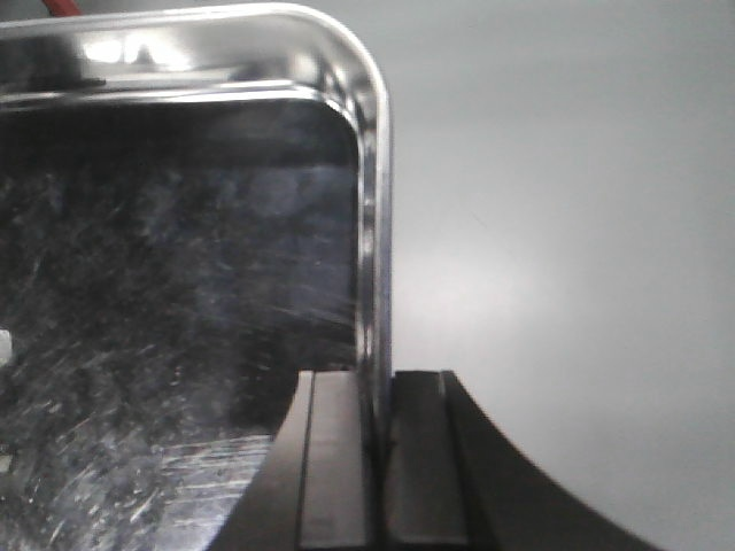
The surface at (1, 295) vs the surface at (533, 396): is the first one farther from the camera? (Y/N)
N

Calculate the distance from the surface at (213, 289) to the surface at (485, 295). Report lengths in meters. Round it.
approx. 1.03 m

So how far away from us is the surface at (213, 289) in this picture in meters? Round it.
approx. 0.17 m

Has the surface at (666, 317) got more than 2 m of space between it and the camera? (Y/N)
N

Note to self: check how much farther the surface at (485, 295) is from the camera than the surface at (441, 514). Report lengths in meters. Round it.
approx. 1.08 m

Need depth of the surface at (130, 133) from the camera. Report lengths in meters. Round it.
approx. 0.19 m

